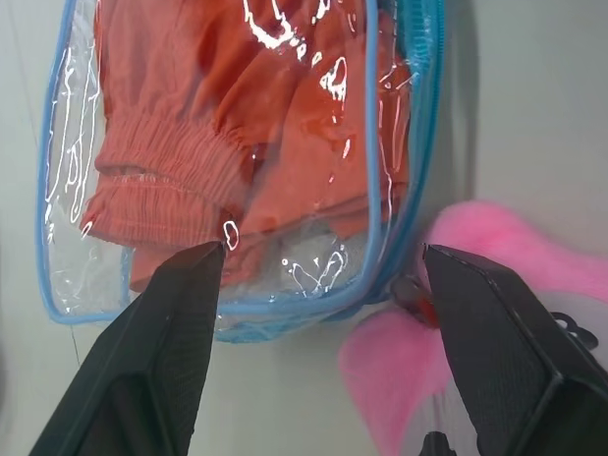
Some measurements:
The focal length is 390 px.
**Question:** Of the spot at <147, 266> and the spot at <228, 48>, which one is farther from the camera? Format: JSON
**Answer:** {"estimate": "spot at <147, 266>"}

**Question:** Of the spot at <116, 42> and the spot at <400, 191>, which one is farther from the camera? Format: JSON
**Answer:** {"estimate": "spot at <116, 42>"}

**Question:** How far is the spot at <354, 117> from me, looking through this camera, in mm? Format: JSON
**Answer:** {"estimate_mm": 127}

**Question:** the depth at the spot at <285, 235>, in mm? Format: JSON
**Answer:** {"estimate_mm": 143}

**Question:** Please report the distance between the lens and the spot at <465, 199>. In mm, please. Format: JSON
**Answer:** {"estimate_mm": 136}

**Question:** Distance between the spot at <465, 199> and the spot at <116, 42> please
In mm, please. Format: JSON
**Answer:** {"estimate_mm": 155}

**Question:** How far does the spot at <285, 235> sit from the spot at <228, 48>, in mm? Format: JSON
**Answer:** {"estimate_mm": 73}

